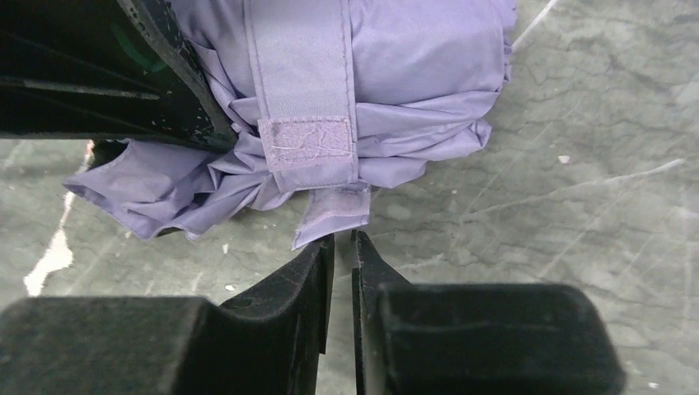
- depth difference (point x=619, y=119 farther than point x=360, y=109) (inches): 1.5
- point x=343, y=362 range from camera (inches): 6.0
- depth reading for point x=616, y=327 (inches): 5.6
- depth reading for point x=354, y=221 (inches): 4.9
